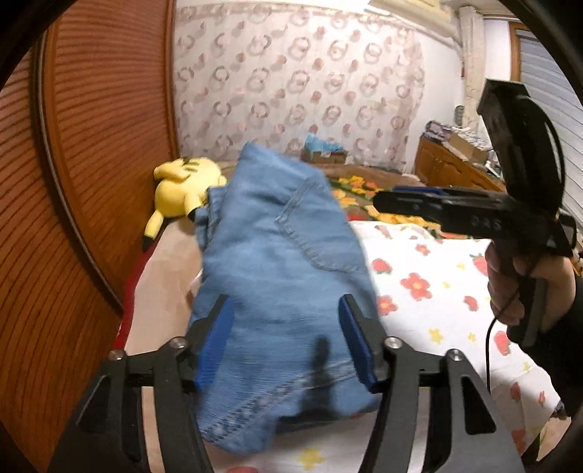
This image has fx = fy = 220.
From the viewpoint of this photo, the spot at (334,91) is 1.519 m away.
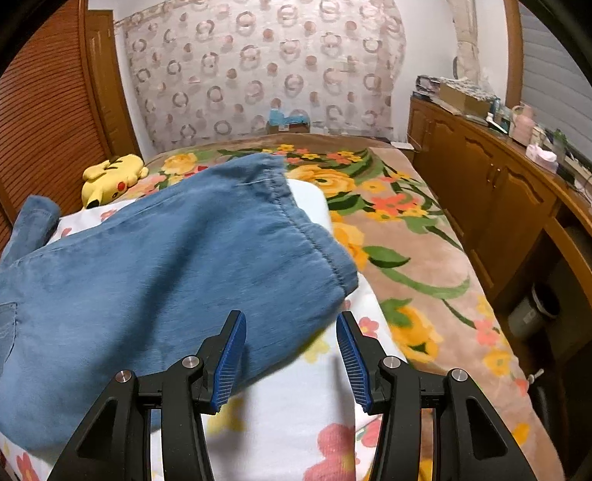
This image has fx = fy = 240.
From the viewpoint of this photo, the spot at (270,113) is 1.723 m away.
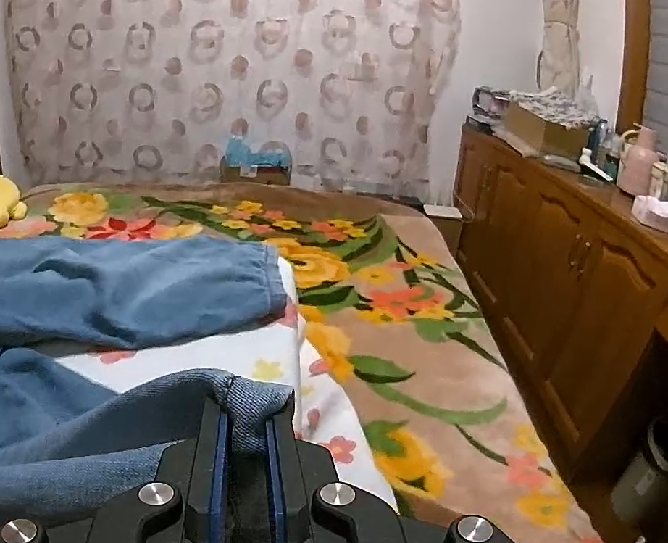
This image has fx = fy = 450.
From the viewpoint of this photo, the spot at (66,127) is 1.916 m away.
